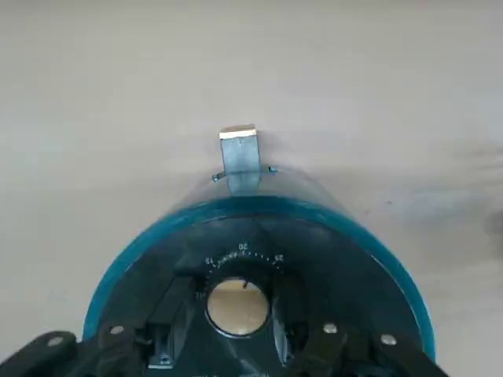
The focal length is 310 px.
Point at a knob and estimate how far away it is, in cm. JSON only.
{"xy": [237, 305], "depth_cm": 14.8}
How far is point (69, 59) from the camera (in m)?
0.416
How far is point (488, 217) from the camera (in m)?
0.422
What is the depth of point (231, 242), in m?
0.165
